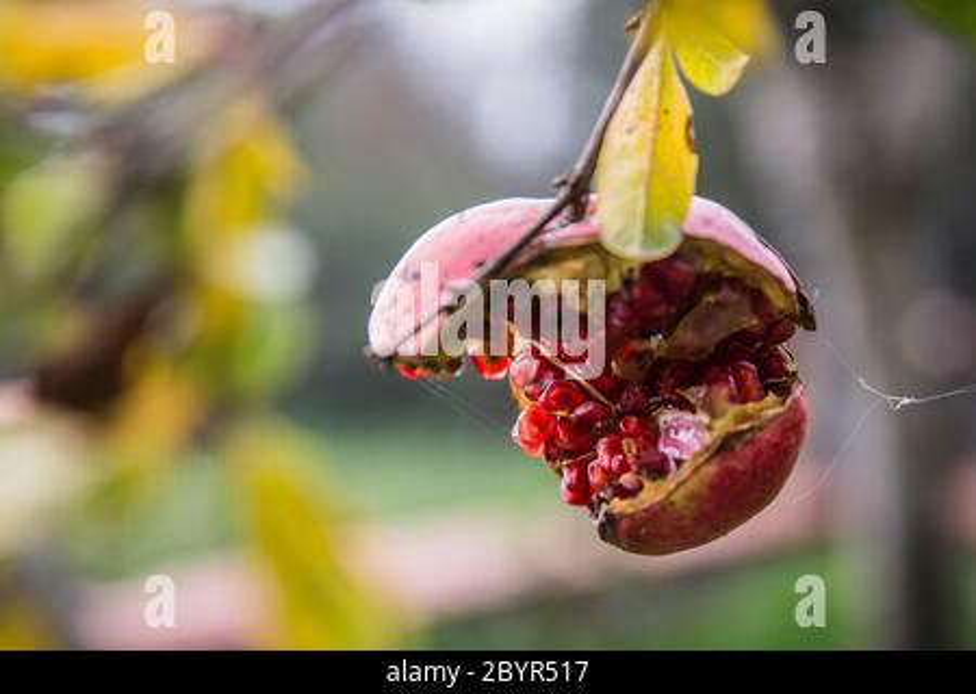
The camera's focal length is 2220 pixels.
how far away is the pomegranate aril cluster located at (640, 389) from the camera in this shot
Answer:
42.6 centimetres
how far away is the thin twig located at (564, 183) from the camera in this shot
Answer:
39.0 centimetres
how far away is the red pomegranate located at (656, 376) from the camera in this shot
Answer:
42.3 centimetres
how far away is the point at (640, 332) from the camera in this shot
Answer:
41.0 centimetres
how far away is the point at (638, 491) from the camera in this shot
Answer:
40.8 centimetres
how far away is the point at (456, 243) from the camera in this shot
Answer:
38.8 centimetres
